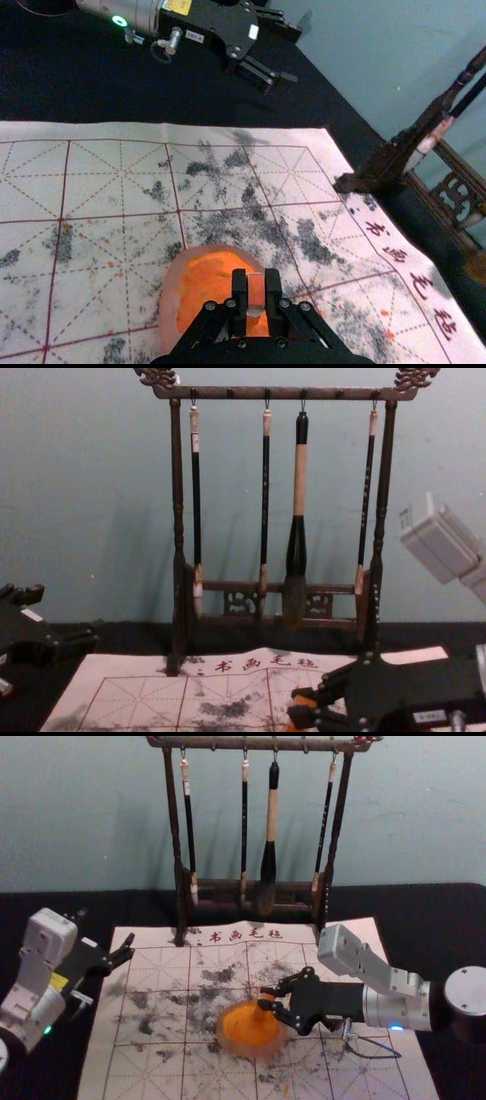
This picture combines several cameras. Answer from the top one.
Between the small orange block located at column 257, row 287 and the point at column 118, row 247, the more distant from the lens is the point at column 118, row 247.
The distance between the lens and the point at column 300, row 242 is thirty centimetres.
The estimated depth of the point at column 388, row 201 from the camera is thirty-eight centimetres.
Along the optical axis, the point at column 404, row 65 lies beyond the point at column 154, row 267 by twenty-two centimetres.
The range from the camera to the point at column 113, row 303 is twenty-one centimetres.
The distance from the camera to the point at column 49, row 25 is forty-seven centimetres.
